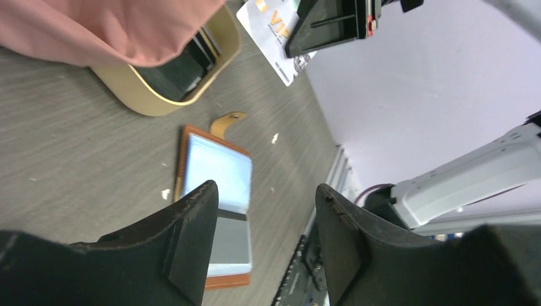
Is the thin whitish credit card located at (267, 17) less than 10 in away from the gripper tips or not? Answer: Yep
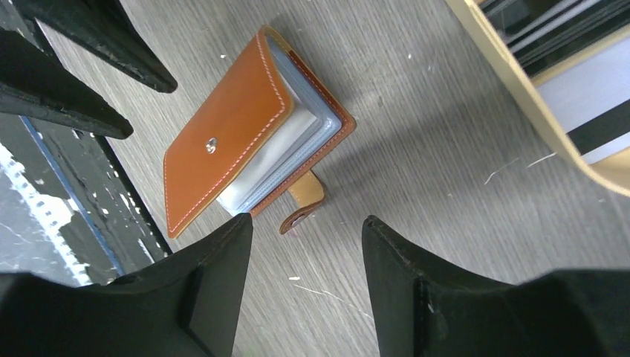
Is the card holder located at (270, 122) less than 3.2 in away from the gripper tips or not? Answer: Yep
